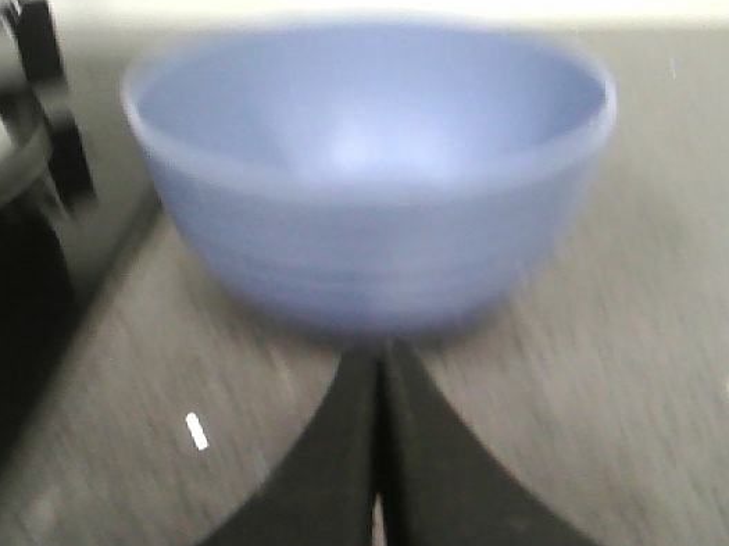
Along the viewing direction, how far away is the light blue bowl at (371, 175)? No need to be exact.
Close to 28 cm.
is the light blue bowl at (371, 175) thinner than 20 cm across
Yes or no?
Yes.
